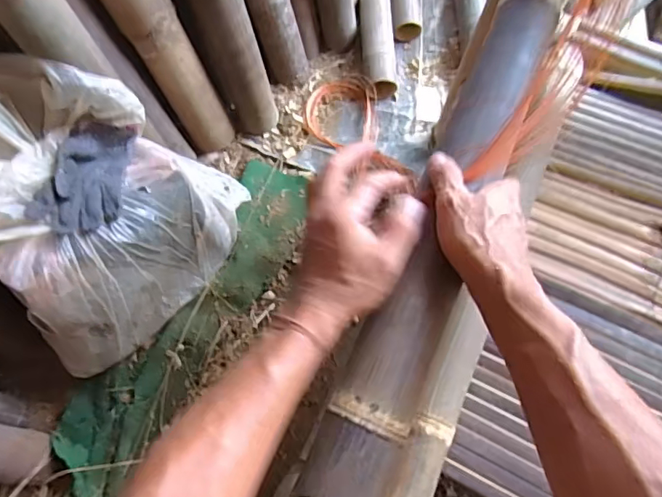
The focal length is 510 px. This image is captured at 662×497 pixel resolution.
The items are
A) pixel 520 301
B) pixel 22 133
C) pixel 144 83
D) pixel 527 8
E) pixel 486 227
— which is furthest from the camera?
pixel 144 83

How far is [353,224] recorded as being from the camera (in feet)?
1.271

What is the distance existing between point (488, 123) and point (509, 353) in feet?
0.655

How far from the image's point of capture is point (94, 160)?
26.30 inches

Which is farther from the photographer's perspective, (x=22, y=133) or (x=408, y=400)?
(x=22, y=133)

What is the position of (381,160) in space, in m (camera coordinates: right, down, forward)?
(0.086, -0.160, 0.926)

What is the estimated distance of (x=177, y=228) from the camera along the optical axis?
2.321 ft

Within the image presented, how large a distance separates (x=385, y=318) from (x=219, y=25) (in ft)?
1.764

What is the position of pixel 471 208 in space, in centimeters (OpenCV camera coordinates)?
(10.2, -3.1, 38.9)

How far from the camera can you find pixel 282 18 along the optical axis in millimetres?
851

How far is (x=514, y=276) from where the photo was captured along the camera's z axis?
356 millimetres

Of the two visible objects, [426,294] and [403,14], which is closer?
[426,294]

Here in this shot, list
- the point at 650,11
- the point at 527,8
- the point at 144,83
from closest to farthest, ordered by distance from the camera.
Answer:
1. the point at 527,8
2. the point at 144,83
3. the point at 650,11

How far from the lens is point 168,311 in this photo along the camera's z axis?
2.608 feet

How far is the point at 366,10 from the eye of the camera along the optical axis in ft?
3.267

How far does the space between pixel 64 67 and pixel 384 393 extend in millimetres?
517

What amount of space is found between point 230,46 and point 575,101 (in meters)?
0.479

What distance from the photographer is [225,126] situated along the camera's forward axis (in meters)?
0.920

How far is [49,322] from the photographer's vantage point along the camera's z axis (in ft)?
2.110

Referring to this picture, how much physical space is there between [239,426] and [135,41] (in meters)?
0.591

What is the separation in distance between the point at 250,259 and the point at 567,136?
49.0 cm

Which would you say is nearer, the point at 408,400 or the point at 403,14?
the point at 408,400

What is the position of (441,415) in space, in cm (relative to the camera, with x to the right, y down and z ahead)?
(9.8, 15.1, 49.9)
